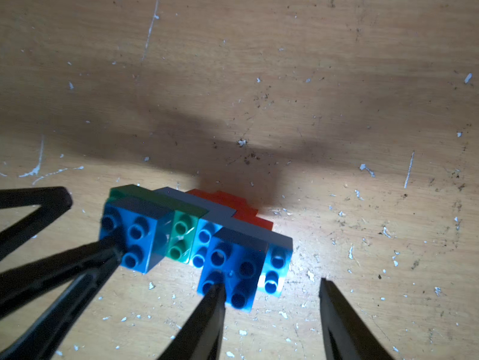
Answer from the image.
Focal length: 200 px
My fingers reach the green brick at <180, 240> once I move 5.2 centimeters to the left, 0.4 centimeters up and 2.9 centimeters forward.
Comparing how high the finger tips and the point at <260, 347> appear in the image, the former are higher.
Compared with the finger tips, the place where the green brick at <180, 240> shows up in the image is higher.
